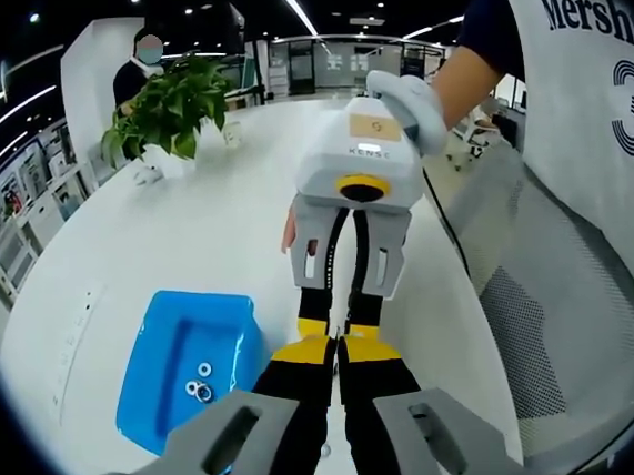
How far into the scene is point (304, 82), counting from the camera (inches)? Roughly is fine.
211 in.

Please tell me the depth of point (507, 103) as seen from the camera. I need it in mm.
2938 mm.

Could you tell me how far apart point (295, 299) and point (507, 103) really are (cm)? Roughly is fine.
541 cm.

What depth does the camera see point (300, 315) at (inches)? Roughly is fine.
6 in.

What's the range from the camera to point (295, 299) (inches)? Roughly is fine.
10 in.

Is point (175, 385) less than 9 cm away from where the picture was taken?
No.

